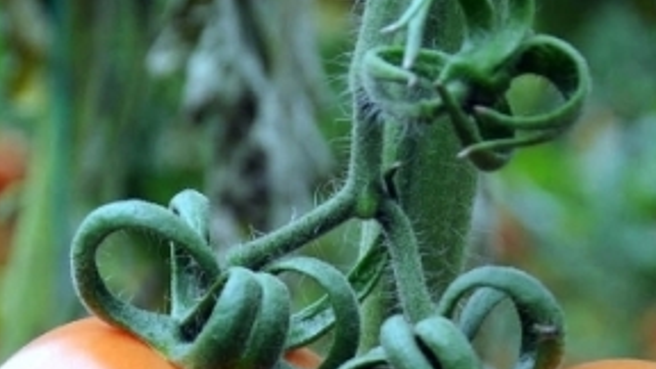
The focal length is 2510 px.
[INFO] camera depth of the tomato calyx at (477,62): 32.6 cm
